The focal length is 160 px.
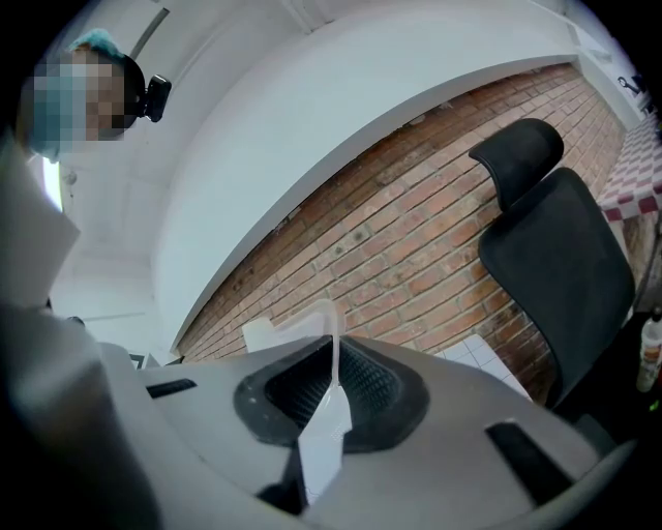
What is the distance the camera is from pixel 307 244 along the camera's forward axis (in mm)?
604

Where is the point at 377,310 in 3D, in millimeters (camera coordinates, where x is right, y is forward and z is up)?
(140, 495, -157)

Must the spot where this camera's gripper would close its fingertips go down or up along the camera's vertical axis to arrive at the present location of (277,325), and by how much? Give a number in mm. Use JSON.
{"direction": "down", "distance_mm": 234}

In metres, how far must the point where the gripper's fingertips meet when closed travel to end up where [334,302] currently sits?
0.458

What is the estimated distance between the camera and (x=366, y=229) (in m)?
0.511

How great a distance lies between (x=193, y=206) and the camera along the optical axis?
2.665 feet

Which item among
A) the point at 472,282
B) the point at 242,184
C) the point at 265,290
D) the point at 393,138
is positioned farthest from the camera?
the point at 265,290

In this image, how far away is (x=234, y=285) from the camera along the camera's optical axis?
809mm

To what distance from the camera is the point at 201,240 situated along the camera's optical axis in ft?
2.410

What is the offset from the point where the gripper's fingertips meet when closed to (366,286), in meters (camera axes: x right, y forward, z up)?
(0.114, 0.403, -0.026)

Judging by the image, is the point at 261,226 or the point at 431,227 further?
the point at 261,226

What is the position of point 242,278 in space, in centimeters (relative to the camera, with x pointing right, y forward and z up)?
(-49.6, 77.4, -8.9)

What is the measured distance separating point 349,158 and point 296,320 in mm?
630

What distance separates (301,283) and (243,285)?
0.393 metres

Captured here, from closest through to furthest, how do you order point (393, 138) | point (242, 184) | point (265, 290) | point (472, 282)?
point (472, 282), point (393, 138), point (242, 184), point (265, 290)

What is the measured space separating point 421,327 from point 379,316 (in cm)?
14.1

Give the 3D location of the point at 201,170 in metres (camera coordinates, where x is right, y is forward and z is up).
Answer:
(-0.925, 0.797, 0.641)

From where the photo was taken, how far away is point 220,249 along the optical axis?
0.634m

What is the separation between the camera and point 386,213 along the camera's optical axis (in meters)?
0.485

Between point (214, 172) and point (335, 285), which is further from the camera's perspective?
point (214, 172)

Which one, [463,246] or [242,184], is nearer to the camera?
[463,246]

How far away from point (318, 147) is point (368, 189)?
8.61 inches

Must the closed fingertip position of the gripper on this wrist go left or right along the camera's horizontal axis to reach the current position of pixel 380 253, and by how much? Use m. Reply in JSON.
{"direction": "right", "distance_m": 0.154}

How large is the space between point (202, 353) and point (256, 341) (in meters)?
1.295

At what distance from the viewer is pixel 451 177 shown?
396 mm

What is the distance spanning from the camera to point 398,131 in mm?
455

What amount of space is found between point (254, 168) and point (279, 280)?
1.602 feet
